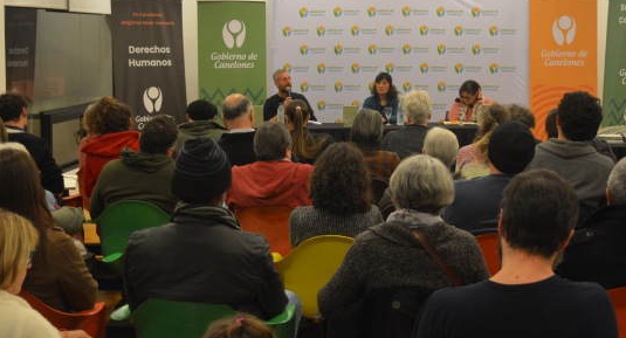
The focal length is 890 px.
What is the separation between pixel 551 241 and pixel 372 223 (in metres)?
1.66

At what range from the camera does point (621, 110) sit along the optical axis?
1055 cm

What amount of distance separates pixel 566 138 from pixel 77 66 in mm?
7478

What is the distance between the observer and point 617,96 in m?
10.6

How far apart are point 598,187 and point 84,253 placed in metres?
2.50

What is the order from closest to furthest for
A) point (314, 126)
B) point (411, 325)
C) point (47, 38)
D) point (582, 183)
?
point (411, 325) → point (582, 183) → point (314, 126) → point (47, 38)

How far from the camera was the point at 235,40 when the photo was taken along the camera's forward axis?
11.5m

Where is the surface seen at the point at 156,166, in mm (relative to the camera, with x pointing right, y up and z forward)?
(-830, 13, 4761)

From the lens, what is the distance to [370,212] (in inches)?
157

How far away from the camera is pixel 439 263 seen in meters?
2.80

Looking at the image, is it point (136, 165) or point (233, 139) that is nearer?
point (136, 165)

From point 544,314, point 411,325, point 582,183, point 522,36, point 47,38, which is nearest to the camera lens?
point 544,314

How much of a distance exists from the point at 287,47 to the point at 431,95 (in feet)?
6.62

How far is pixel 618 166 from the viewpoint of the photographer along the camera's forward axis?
334 centimetres

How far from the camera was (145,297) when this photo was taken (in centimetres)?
306

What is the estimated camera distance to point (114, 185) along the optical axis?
15.5 ft

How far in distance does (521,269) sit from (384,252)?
64 cm

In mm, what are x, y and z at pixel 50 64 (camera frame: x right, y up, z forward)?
(-2896, 1152, 9934)

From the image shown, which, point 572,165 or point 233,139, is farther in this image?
point 233,139

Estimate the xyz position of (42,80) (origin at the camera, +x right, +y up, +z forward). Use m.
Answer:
(-2.93, 0.96, 9.74)

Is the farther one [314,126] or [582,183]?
[314,126]

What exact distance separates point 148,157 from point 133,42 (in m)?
6.69

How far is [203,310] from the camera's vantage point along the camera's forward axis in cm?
296
